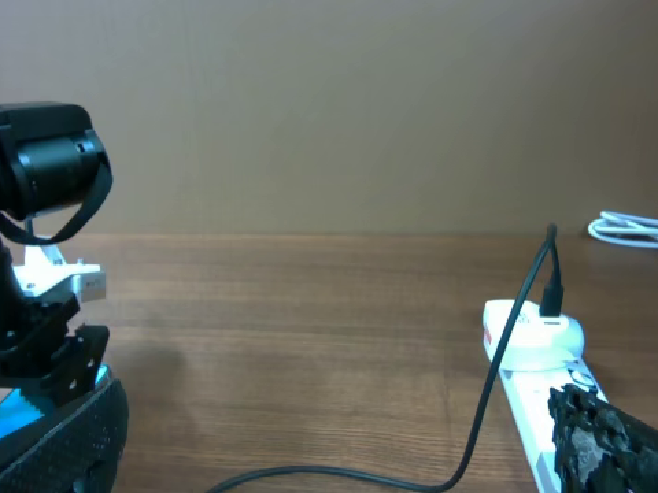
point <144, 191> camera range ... 64.7 centimetres
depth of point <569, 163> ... 58.2 centimetres
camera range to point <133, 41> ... 55.8 centimetres
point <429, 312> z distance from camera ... 45.6 centimetres
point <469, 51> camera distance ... 53.2 centimetres
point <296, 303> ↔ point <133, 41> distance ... 38.8 centimetres
